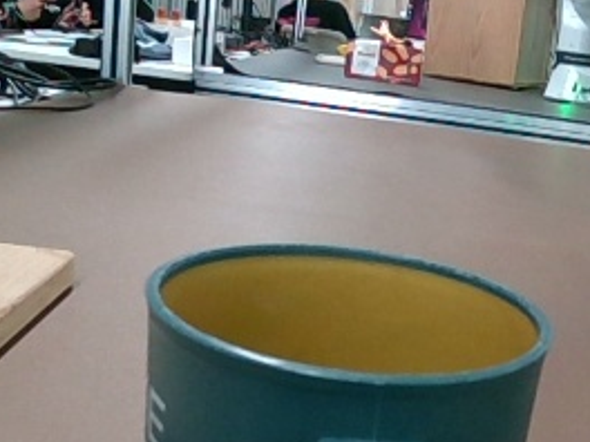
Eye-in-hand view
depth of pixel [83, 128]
Maybe 97.3 cm.
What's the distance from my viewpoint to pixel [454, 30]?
It's 275.9 cm away.
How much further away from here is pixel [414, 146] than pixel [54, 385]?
That's about 82.0 cm.
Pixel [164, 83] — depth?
184.1 cm from the camera.
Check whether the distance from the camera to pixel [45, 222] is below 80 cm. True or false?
True
